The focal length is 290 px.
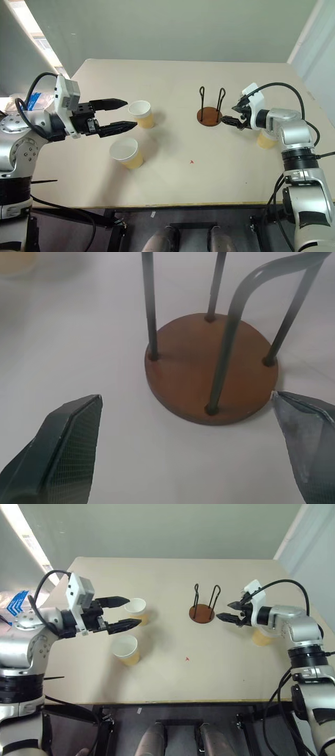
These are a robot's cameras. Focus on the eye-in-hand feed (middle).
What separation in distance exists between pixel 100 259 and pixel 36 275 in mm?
73

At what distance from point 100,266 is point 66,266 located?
0.039 metres

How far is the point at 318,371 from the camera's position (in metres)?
0.230

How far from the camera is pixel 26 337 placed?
10.12 inches

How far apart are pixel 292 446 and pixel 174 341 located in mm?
158

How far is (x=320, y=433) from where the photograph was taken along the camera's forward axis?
7.5cm

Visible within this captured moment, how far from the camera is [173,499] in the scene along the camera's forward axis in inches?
6.37

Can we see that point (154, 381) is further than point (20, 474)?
Yes

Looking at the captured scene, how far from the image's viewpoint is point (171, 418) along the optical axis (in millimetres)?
210

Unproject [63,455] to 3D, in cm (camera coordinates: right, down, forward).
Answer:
(-2.4, 1.8, 6.5)

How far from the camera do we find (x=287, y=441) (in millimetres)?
94

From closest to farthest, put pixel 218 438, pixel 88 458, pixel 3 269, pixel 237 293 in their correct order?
pixel 88 458 → pixel 237 293 → pixel 218 438 → pixel 3 269

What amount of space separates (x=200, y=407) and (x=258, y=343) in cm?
7.6

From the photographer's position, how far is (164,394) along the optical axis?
0.679 feet

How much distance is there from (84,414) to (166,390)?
0.129 m

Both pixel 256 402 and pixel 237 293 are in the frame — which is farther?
pixel 256 402

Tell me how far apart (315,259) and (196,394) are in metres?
0.117

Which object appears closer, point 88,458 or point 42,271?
point 88,458

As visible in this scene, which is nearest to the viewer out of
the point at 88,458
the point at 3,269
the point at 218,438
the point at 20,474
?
the point at 20,474

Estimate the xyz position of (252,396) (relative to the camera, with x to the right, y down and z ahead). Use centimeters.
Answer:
(5.9, 1.3, 20.4)

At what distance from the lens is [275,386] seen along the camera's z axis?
0.218 metres

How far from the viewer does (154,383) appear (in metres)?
0.214

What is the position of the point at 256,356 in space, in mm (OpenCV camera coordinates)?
(69, -17, 226)
